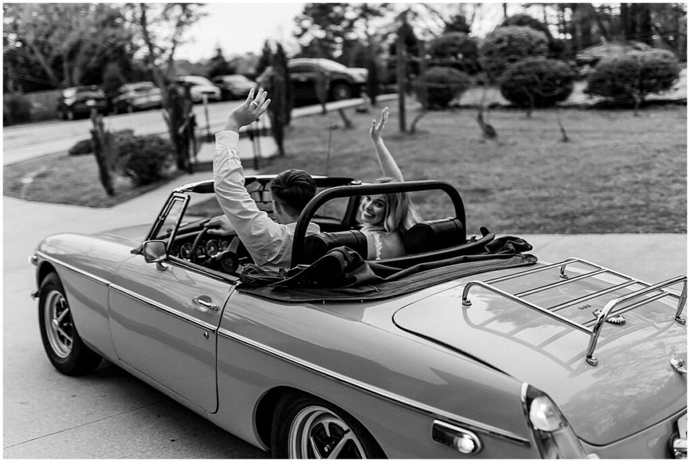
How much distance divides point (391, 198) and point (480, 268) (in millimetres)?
654

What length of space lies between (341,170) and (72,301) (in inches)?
353

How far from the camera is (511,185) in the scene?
11.0 m

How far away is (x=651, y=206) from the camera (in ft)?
29.5

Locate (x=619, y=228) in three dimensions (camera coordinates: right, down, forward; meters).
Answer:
(3.39, -0.02, 8.53)

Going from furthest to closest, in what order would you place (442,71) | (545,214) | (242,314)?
(442,71) > (545,214) > (242,314)

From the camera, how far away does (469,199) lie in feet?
35.1

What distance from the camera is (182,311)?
3506 mm

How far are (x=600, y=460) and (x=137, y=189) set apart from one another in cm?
1303

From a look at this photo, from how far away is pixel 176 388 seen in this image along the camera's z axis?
3600mm

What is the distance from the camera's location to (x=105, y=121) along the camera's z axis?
2039 centimetres

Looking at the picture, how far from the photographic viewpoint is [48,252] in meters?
4.90

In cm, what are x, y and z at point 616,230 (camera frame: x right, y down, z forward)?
(335, -1, 852)

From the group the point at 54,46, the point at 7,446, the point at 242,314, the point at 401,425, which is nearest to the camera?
the point at 401,425

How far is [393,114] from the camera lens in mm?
16000

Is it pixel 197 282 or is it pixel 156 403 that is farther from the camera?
pixel 156 403

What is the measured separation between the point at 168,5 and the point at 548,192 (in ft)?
32.0

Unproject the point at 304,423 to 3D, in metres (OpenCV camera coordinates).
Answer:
(-0.17, 0.82, 2.93)

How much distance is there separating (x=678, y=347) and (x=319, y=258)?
1530 mm

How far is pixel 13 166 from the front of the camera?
17.3 m

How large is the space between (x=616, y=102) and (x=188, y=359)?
36.4 feet

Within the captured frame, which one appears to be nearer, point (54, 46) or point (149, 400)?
point (149, 400)

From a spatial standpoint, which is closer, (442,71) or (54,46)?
(442,71)
